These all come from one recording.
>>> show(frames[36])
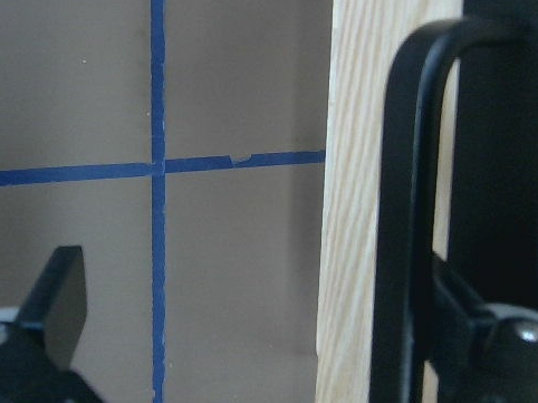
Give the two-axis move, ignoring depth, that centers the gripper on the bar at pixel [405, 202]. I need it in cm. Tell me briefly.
Approximately 3.6 centimetres to the right and 3.0 centimetres up.
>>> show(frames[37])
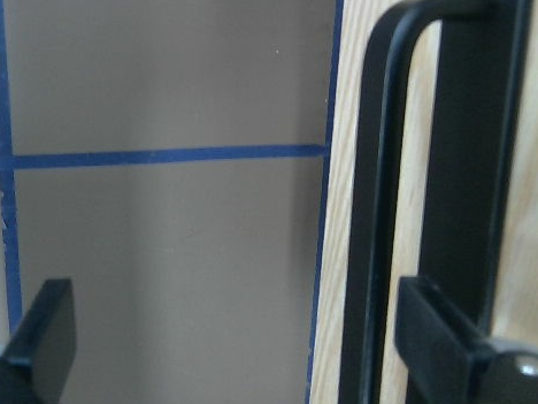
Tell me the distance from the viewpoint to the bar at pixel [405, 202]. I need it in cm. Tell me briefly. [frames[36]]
About 12.1 centimetres from the camera.
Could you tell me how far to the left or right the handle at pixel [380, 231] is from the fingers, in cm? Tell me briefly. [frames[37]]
Estimate: 3.9 centimetres to the right.
